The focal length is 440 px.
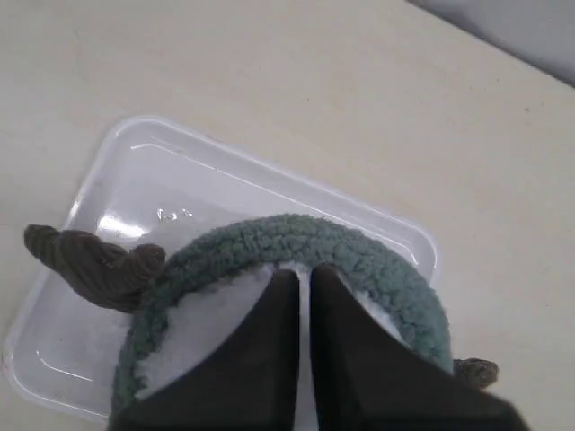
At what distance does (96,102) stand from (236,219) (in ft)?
0.420

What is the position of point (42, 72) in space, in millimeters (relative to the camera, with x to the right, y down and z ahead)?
(-169, -87, 309)

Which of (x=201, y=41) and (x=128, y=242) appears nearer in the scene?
(x=128, y=242)

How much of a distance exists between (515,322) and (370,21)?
27.4 centimetres

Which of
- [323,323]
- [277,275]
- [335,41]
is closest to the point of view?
[323,323]

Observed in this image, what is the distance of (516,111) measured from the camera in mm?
392

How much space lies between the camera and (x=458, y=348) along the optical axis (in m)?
0.346

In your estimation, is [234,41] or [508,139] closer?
[234,41]

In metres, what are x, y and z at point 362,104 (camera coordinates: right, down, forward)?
(0.062, -0.076, 0.361)

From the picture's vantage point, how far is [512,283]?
36.5cm

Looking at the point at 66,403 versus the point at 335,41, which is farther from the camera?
the point at 335,41

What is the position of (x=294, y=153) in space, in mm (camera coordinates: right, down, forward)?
(6, -34, 340)

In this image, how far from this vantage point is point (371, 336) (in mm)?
80

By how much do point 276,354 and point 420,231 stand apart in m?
0.298

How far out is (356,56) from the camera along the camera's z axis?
36.7 cm

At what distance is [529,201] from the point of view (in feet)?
1.250

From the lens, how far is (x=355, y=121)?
35.7 centimetres

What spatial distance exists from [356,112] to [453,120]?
8.7 centimetres

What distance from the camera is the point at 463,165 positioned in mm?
372

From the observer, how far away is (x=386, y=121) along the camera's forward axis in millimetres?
363

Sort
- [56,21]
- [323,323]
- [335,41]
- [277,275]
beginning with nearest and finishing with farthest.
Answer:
[323,323] → [277,275] → [56,21] → [335,41]

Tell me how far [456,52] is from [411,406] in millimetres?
390

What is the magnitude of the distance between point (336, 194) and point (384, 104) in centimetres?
8.8
